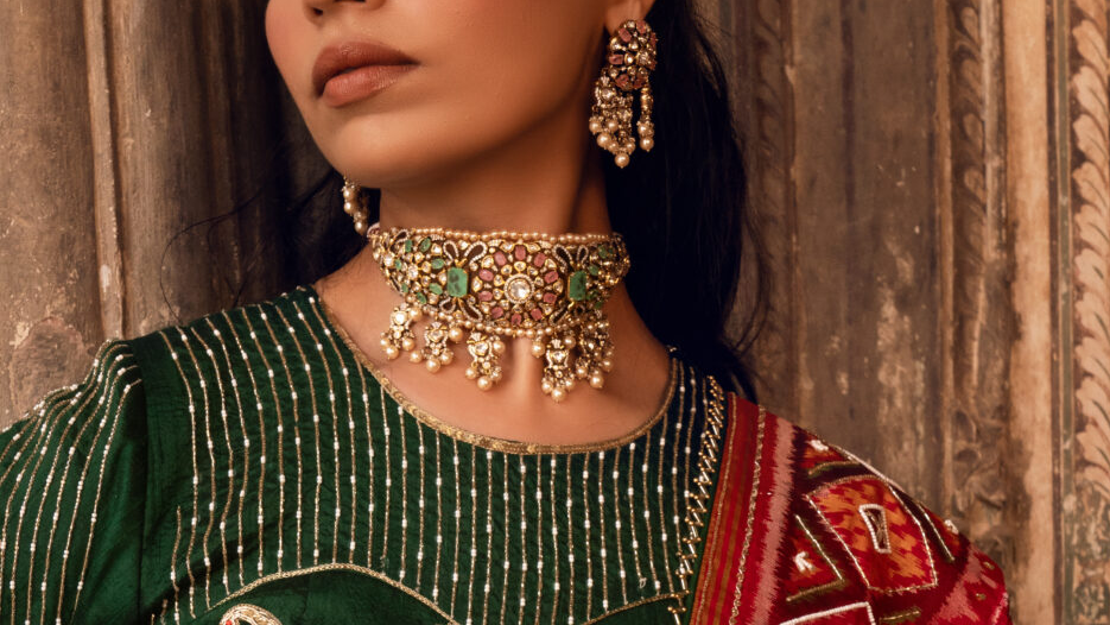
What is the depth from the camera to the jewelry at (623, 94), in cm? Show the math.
Edges: (627, 21), (621, 167)
Real size across the line of sight ~ 6.2 cm
Apparent size = sqrt((627 - 621)**2 + (167 - 21)**2) = 146 px
Focal length ~ 2020 px
Depth = focal length * real size / apparent size = 2020 * 6.2 / 146 = 85.8 cm
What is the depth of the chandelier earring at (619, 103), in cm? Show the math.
Edges: (629, 21), (623, 168)
Real size across the line of sight ~ 6.3 cm
Apparent size = sqrt((629 - 623)**2 + (168 - 21)**2) = 147 px
Depth = focal length * real size / apparent size = 2020 * 6.3 / 147 = 86.6 cm
